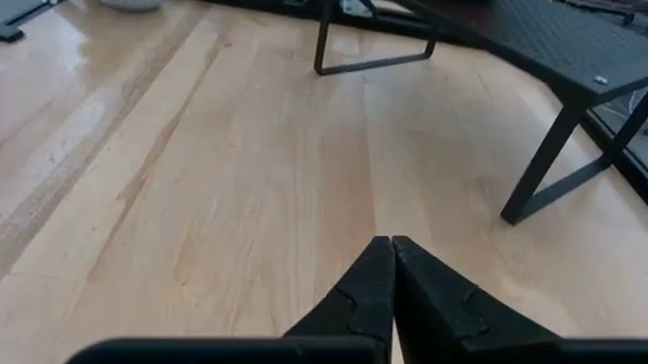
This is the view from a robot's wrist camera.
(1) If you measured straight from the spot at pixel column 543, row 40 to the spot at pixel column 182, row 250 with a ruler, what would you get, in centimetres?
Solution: 33.6 centimeters
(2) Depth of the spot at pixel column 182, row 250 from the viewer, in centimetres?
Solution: 29.4 centimeters
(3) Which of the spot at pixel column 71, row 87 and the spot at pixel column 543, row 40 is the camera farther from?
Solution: The spot at pixel column 71, row 87
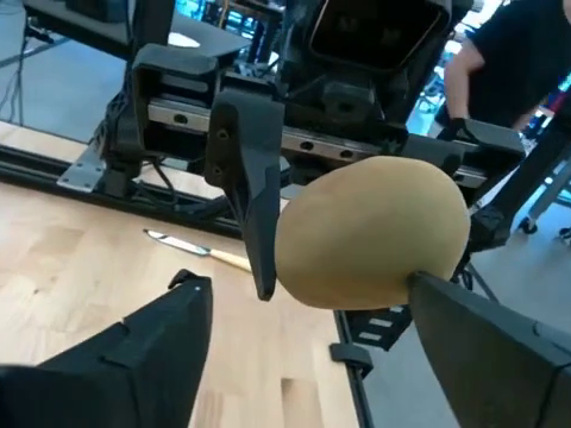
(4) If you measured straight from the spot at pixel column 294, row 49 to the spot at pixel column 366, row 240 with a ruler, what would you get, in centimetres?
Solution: 10.8 centimeters
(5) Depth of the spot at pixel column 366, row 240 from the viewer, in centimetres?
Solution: 10.5 centimeters
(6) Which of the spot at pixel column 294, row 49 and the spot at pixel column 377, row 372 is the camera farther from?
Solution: The spot at pixel column 377, row 372
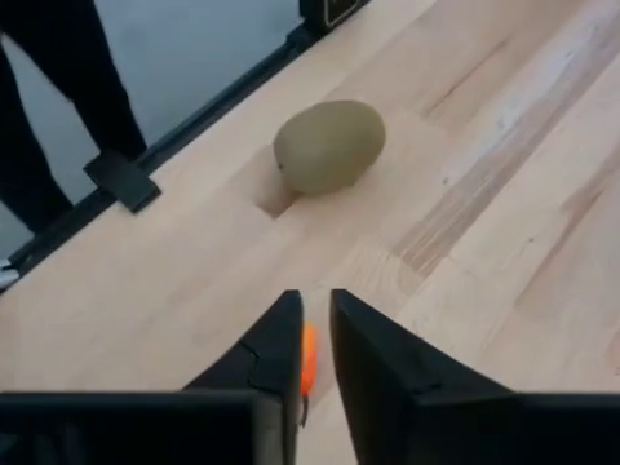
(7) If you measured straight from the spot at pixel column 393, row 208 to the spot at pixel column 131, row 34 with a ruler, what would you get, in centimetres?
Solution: 25.7 centimeters
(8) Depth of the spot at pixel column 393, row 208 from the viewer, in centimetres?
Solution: 27.8 centimeters
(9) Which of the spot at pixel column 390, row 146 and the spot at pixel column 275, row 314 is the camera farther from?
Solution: The spot at pixel column 390, row 146
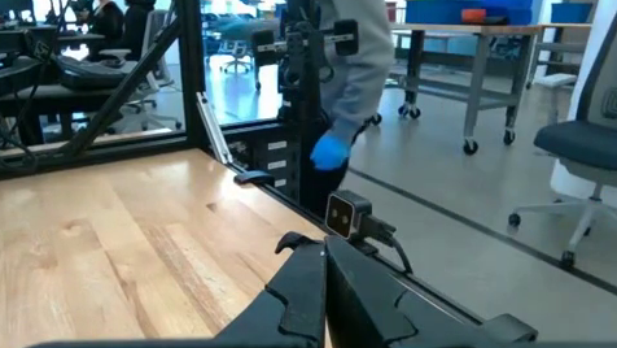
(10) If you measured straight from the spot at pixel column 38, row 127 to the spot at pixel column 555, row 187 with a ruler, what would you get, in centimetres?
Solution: 291.6 centimeters
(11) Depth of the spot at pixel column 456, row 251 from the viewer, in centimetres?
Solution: 213.2 centimeters
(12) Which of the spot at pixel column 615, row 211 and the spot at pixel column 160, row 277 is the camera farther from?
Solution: The spot at pixel column 615, row 211
